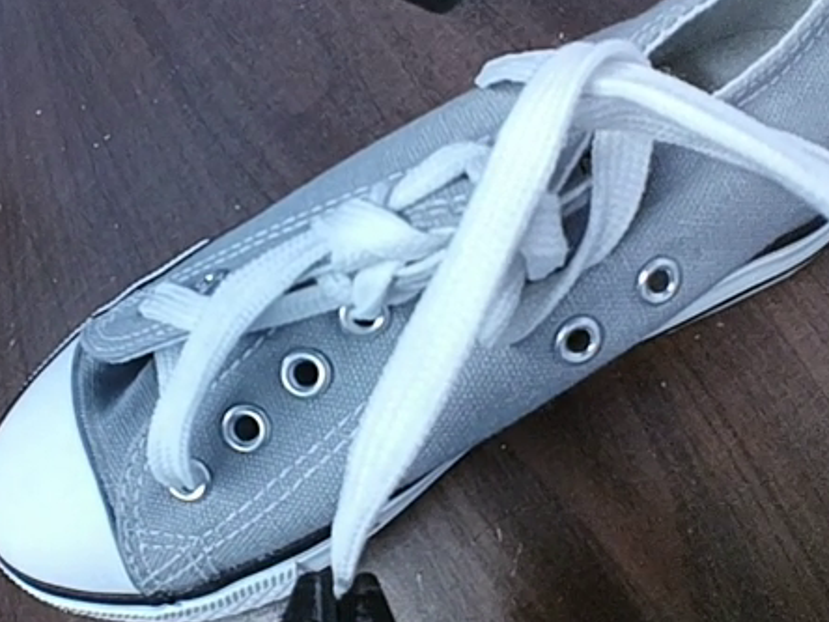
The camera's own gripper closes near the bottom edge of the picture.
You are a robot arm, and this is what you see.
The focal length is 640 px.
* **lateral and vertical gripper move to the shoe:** Left by 2 cm; up by 1 cm
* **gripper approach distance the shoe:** 3 cm
